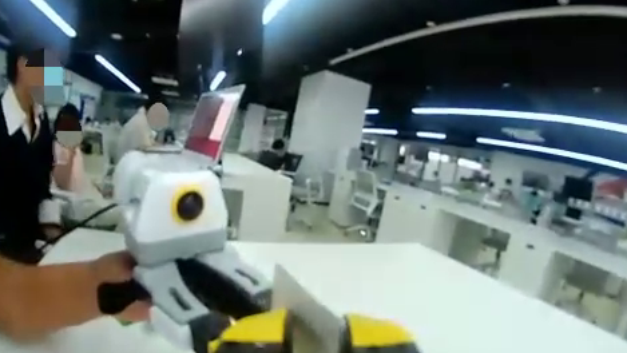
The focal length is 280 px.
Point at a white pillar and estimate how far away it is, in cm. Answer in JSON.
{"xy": [333, 100], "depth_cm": 504.9}
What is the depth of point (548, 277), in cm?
154.5
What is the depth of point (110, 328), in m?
0.278
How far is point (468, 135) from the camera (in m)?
5.377
